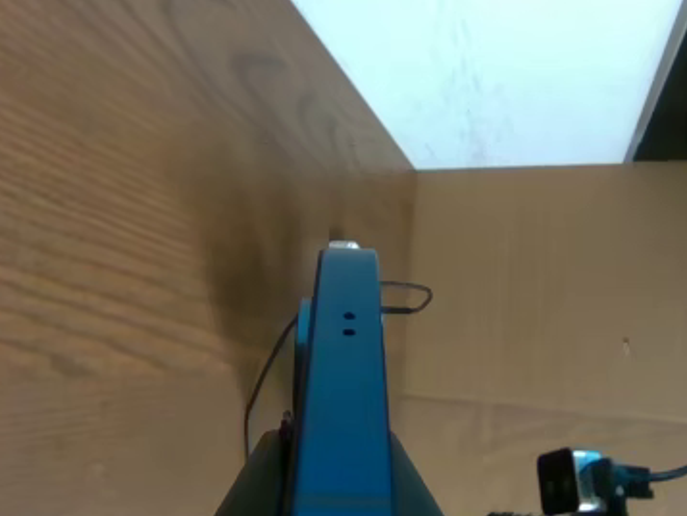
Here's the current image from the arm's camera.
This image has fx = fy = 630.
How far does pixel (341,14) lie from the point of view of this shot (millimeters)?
632 mm
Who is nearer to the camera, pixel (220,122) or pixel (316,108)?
pixel (220,122)
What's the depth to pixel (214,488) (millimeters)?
498 mm
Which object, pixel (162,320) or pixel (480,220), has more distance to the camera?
pixel (480,220)
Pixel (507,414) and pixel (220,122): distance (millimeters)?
758 mm
